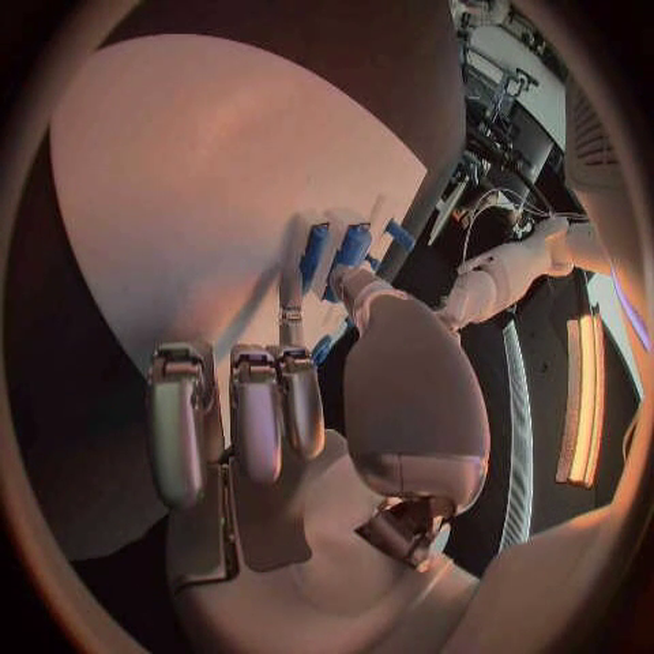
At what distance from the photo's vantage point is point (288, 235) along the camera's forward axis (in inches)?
4.52

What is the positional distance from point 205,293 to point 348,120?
11.9cm

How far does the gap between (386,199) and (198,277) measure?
0.661 ft

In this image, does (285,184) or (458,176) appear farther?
(458,176)

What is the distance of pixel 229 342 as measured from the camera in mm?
131

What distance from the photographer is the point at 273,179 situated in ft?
0.265

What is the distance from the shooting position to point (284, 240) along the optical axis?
115mm

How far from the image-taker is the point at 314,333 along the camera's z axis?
11.23 inches

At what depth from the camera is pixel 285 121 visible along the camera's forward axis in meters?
0.064

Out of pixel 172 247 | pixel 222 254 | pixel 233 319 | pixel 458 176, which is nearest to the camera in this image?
pixel 172 247

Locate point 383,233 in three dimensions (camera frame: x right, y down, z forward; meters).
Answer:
(0.088, -0.108, 0.248)

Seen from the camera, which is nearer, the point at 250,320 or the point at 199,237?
the point at 199,237

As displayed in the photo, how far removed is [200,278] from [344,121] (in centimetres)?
11.0

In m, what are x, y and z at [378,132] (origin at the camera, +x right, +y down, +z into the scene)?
(0.043, -0.121, 0.109)

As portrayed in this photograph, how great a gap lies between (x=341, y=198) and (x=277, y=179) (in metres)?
0.064

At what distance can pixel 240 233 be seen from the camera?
8.6cm

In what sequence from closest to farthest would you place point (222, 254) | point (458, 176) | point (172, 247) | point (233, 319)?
point (172, 247) < point (222, 254) < point (233, 319) < point (458, 176)

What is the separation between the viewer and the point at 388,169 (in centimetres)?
15.3

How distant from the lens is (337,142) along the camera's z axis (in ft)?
0.304

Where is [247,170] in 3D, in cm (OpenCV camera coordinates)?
(-3.4, -5.6, 6.8)

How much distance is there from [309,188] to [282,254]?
40 mm

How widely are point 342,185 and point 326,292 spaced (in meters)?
0.074
